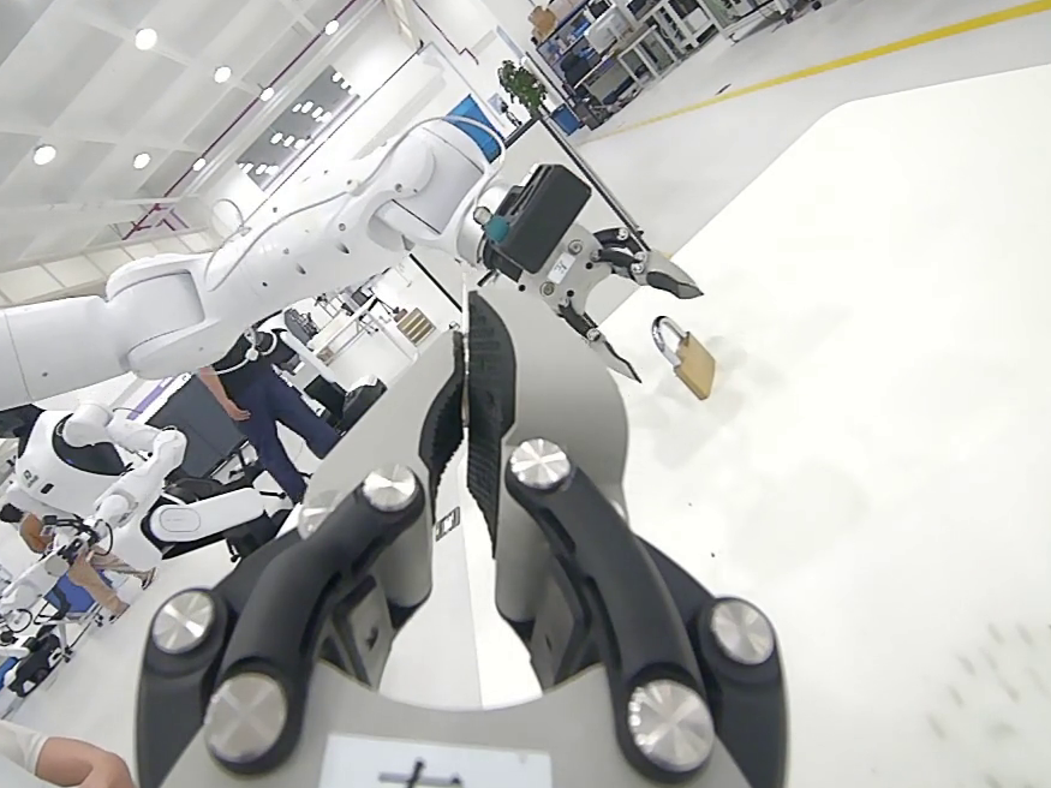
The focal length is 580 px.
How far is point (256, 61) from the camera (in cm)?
560.6
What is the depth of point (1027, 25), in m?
1.798
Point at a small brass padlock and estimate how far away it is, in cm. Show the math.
Location: (696, 364)
Edges: (654, 321), (711, 385)
Apparent size = √((711 − 654)² + (385 − 321)²) = 86 px
Real size ≈ 6.2 cm
Distance = focal length × real size ÷ apparent size = 580 × 6.2 ÷ 86 = 41.8 cm
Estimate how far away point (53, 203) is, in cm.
508.2
